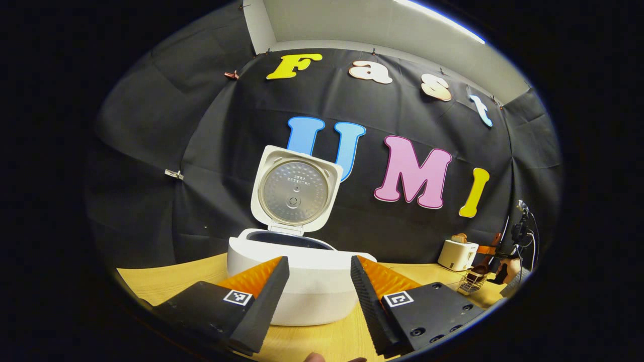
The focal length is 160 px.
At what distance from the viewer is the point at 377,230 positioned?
63.9 centimetres

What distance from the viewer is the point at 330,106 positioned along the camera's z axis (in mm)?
632

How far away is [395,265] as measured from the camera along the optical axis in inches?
24.22

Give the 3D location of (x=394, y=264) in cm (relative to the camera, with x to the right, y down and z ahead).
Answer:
(34.7, 42.8, 63.7)

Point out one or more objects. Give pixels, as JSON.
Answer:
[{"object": "wire chopstick holder", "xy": [470, 285]}, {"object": "white rice cooker", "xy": [301, 281]}]

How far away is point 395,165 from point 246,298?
2.194ft

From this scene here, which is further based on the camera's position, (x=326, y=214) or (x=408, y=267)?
(x=408, y=267)

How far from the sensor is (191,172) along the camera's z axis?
1.798 feet

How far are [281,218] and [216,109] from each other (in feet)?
2.45

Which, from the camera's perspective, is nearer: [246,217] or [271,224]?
[271,224]

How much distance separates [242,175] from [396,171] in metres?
0.68

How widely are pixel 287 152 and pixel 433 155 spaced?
616mm

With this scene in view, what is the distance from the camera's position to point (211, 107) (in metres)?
0.60

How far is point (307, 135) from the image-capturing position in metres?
0.64

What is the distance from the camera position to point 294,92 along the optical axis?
648 millimetres

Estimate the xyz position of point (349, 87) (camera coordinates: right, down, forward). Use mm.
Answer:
(129, -528, 621)

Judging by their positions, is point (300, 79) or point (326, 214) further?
point (300, 79)

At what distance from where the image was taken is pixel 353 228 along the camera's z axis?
648 millimetres
